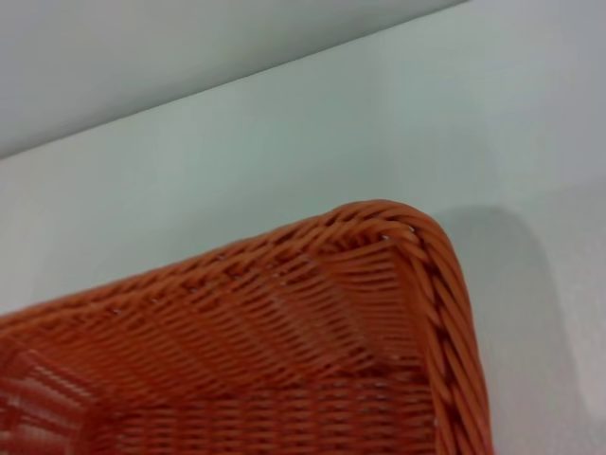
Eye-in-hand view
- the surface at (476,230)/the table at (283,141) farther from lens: The table at (283,141).
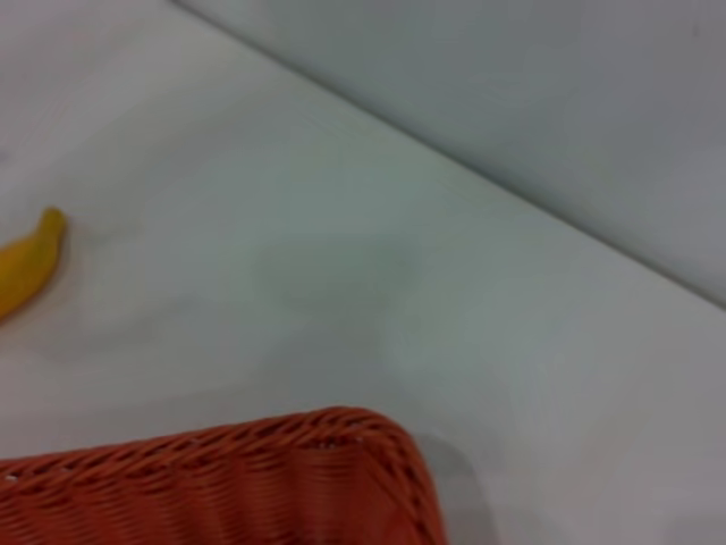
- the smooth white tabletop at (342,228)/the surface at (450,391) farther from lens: The smooth white tabletop at (342,228).
